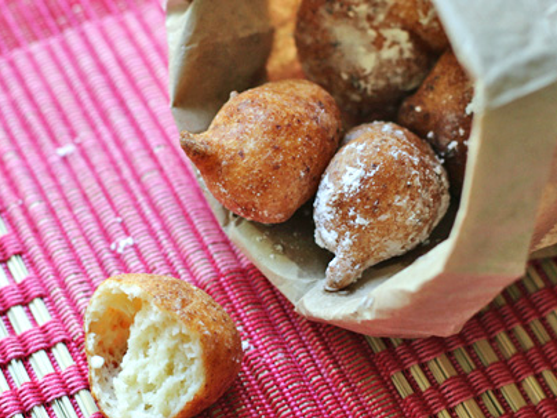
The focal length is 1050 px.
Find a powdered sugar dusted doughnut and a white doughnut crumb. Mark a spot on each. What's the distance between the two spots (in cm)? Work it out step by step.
Powdered sugar dusted doughnut: at (377, 199), depth ≈ 28.6 cm
White doughnut crumb: at (141, 357), depth ≈ 28.9 cm
Offset across the image ≈ 7.8 cm
Depth offset = 28.9 - 28.6 = 0.3 cm
Distance = √(offset across the image² + depth offset²) = √(7.8² + 0.3²) = 7.8 cm
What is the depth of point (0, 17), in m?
0.366
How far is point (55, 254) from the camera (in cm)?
32.0
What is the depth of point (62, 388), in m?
0.297
